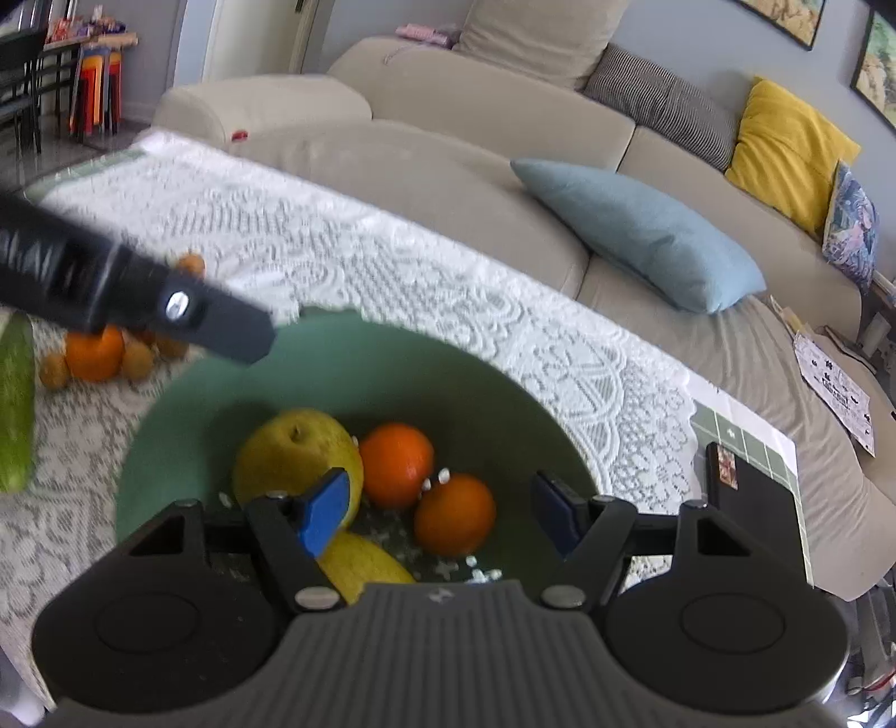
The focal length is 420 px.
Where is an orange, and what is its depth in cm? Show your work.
Pixel: (396, 453)
Edge pixels: (393, 423), (402, 508)
Size in the image = √((402 - 393)² + (508 - 423)²) = 85 px
Actual size ≈ 4.4 cm
Depth = focal length × actual size / size in the image = 420 × 4.4 / 85 = 21.7 cm
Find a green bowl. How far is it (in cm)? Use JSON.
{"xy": [356, 370], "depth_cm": 22.0}
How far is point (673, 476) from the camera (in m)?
0.319
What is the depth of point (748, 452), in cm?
38.3
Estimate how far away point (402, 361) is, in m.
0.220
